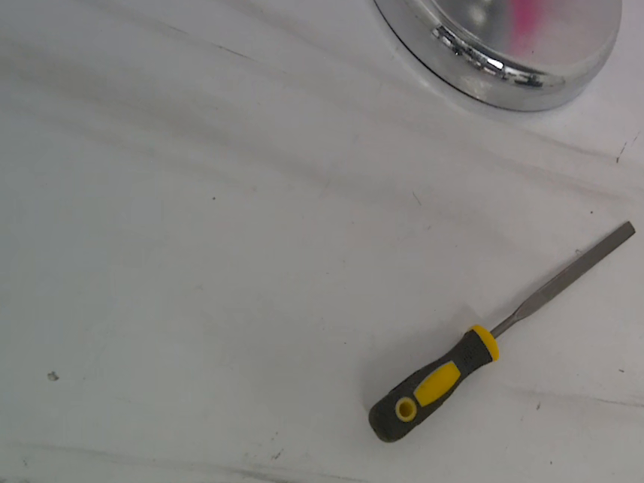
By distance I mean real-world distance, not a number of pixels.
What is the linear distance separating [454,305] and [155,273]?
117 mm

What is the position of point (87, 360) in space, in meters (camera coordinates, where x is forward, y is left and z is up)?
(0.182, 0.073, -0.038)

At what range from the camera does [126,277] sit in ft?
0.633

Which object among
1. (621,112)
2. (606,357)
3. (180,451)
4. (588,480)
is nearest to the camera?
(180,451)

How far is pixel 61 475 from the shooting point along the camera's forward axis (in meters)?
0.169

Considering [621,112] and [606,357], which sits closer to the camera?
[606,357]

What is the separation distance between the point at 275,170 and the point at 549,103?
0.150 m

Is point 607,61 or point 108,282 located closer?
point 108,282

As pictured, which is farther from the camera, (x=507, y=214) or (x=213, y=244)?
(x=507, y=214)

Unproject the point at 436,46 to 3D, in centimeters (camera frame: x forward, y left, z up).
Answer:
(24.5, -5.6, 8.5)

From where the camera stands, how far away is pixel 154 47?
22.5 centimetres

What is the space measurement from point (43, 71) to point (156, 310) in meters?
0.089

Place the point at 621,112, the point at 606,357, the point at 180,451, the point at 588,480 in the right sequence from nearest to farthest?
the point at 180,451 < the point at 588,480 < the point at 606,357 < the point at 621,112

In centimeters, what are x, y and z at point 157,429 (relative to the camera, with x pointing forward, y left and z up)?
(17.8, 5.2, -5.9)

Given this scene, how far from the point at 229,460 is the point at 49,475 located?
0.166 ft

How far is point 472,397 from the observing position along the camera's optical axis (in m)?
0.201

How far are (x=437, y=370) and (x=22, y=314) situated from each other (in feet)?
0.453

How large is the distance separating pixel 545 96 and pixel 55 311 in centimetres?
23.2

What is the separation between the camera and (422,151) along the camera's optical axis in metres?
0.237

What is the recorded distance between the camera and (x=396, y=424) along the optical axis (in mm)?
177

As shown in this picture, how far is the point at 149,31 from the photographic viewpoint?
227 millimetres

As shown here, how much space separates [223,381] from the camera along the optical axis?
0.186 meters

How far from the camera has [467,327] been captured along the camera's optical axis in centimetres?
21.2
